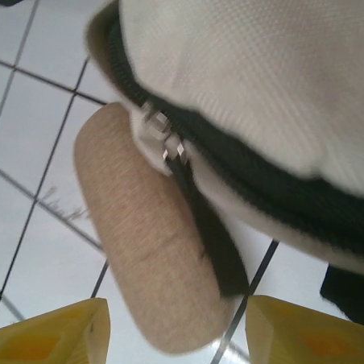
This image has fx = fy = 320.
> State the lateral offset of the pencil case @ <147, 241> with respect to the gripper tips. (in cm)
left: 1.5
> Advance the TCP 6 cm along its approach direction: would it remain short of the pencil case @ <147, 241>?
yes
